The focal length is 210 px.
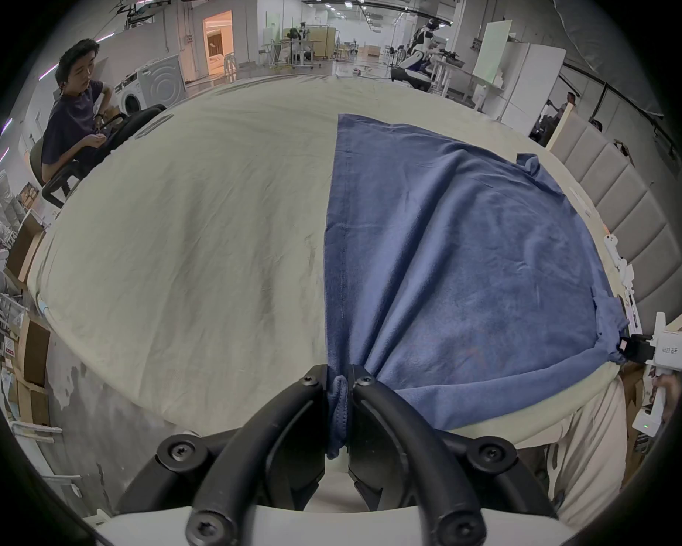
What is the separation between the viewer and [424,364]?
5.34 inches

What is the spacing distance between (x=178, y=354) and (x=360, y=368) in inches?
5.38

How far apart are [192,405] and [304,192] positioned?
0.727 feet

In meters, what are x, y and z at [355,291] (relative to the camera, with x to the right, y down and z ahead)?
(0.011, 0.014, 0.159)

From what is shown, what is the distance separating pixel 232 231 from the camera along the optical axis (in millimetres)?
180

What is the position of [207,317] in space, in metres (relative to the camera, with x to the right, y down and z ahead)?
(-0.103, 0.034, 0.139)

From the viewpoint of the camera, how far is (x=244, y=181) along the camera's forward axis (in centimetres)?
21.8

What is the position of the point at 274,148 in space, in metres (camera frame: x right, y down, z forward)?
(-0.096, -0.181, 0.261)

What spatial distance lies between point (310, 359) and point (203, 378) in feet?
0.27

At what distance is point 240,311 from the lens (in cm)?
14.5

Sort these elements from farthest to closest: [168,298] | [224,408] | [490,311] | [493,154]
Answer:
[493,154] > [490,311] > [168,298] > [224,408]

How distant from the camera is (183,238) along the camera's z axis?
17.2cm

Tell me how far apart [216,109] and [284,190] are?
47.4cm

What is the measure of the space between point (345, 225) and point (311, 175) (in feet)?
0.29

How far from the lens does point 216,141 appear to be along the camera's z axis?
278 mm

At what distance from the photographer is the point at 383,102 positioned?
1.431ft

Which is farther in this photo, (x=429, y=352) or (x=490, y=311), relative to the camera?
(x=490, y=311)

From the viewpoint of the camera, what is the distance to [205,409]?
0.11 meters

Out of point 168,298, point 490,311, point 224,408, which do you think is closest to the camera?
point 224,408

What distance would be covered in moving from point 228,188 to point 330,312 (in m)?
0.19

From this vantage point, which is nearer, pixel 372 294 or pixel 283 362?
pixel 283 362

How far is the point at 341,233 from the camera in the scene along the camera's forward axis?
0.19m

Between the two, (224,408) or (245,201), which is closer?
(224,408)
